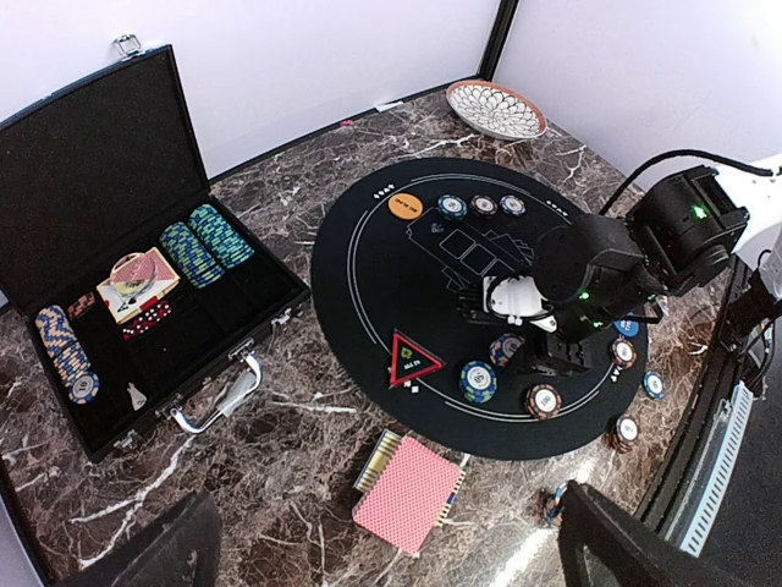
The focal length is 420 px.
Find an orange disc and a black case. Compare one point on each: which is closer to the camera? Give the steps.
Orange disc: pixel (406, 207), depth ≈ 58.4 cm
Black case: pixel (102, 168), depth ≈ 38.5 cm
Depths: 38.5 < 58.4
Closer: black case
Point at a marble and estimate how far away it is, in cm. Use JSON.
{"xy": [277, 465], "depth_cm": 37.3}
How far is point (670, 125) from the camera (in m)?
0.678
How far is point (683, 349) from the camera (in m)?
0.519
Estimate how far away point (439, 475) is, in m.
0.356
